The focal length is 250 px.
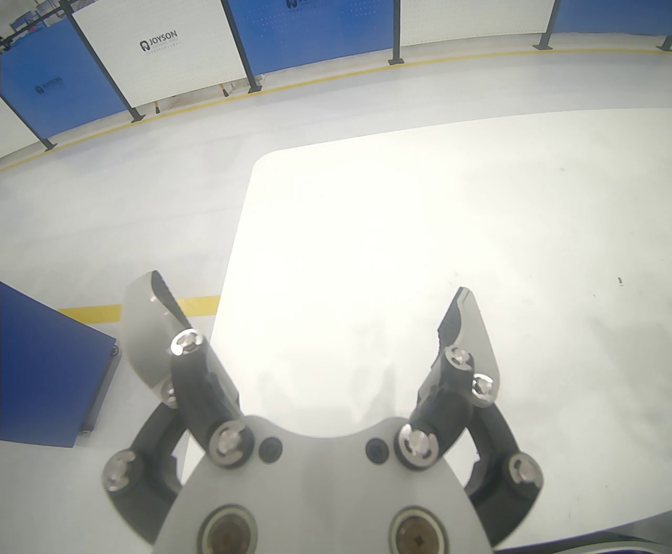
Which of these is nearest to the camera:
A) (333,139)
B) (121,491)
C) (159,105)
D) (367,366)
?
(121,491)

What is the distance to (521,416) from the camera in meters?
0.209

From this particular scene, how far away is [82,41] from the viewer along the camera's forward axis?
230.7 centimetres

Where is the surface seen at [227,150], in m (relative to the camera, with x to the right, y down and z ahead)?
(-0.840, -1.068, 2.102)

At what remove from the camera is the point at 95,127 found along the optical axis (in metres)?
3.166

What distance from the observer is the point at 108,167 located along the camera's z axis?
7.868ft

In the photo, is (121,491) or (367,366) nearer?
(121,491)

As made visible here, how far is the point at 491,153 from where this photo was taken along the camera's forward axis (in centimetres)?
41.7

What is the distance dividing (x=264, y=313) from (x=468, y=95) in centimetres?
253.0

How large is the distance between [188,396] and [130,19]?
3864 mm

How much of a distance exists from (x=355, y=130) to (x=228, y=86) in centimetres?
209.8

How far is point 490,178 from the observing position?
382mm

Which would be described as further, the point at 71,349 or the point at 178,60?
the point at 178,60

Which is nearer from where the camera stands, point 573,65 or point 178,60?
point 573,65

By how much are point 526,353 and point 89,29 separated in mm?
4225

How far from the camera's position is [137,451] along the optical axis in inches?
2.70

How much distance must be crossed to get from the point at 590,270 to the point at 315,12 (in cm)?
321.9

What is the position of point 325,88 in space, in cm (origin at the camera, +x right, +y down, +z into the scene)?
(-0.7, -189.3, 247.5)

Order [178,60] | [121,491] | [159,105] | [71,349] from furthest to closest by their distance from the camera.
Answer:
[159,105] > [178,60] > [71,349] > [121,491]

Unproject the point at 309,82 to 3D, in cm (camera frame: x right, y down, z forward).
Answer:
(-18.5, -211.6, 266.2)

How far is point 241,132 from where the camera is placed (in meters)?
2.252

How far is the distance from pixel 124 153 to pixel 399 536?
351.9 cm

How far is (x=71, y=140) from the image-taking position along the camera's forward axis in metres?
3.181
